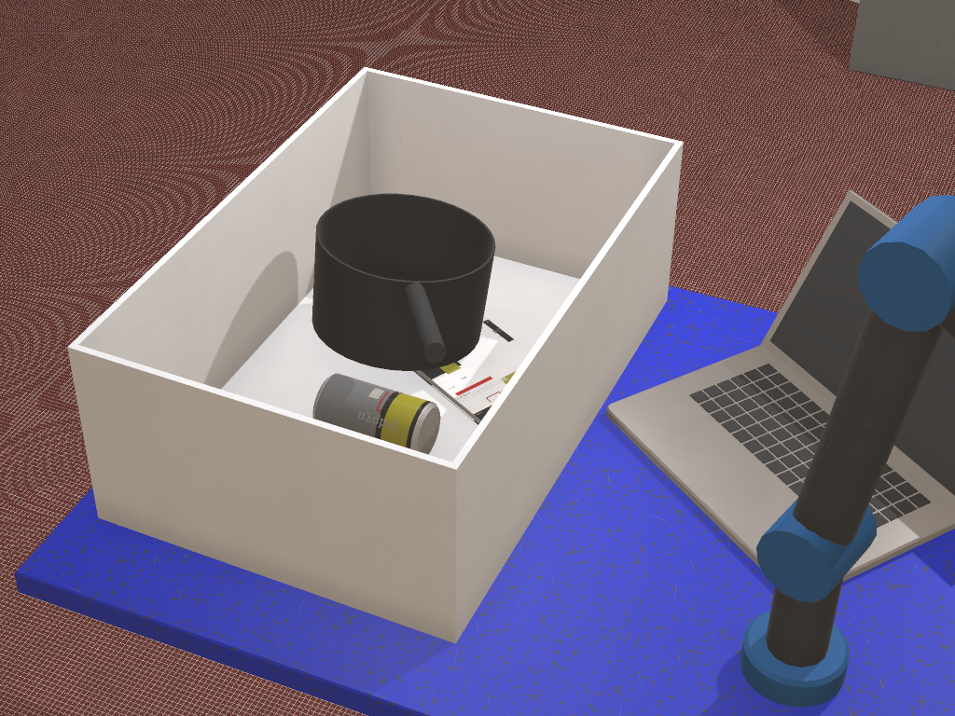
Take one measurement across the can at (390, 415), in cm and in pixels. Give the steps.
Real size ≈ 13.1 cm
Opposite edges: (318, 393), (437, 430)
Size in the image = √((437 - 318)² + (430 - 393)²) = 125 px
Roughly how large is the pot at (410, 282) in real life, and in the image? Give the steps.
Real size ≈ 19.0 cm
Opposite edges: (314, 278), (488, 286)
Size in the image = √((488 - 314)² + (286 - 278)²) = 174 px
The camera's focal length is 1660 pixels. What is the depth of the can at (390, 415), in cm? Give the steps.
Distance = focal length × real size / size in the image = 1660 × 13.1 / 125 = 174.0 cm
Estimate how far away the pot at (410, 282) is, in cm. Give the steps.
Distance = focal length × real size / size in the image = 1660 × 19.0 / 174 = 181.3 cm
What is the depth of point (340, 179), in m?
1.980
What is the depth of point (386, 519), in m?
1.493
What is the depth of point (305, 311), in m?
1.953
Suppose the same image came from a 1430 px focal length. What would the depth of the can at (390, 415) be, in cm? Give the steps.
Distance = focal length × real size / size in the image = 1430 × 13.1 / 125 = 149.9 cm
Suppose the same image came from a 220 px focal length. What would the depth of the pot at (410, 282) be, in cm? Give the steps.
Distance = focal length × real size / size in the image = 220 × 19.0 / 174 = 24.0 cm
